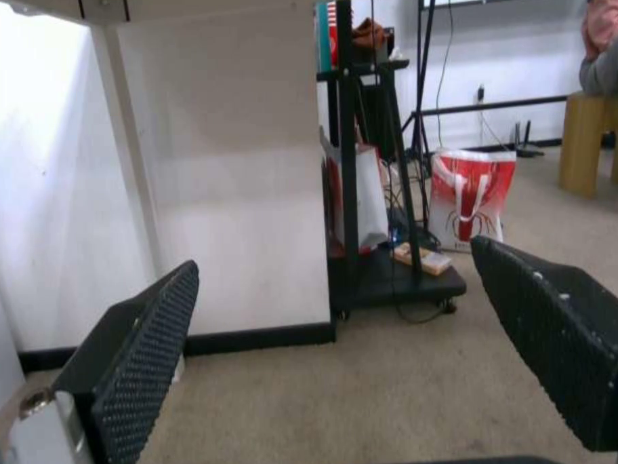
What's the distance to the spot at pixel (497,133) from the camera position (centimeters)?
approx. 285.1 cm
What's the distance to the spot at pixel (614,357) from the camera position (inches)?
approx. 2.5 in
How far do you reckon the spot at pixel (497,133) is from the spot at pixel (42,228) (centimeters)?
approx. 313.8 cm
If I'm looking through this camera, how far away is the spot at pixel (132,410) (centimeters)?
approx. 7.9 cm
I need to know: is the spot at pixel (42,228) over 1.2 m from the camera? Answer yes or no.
no
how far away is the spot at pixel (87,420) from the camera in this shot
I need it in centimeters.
approx. 6.7 cm
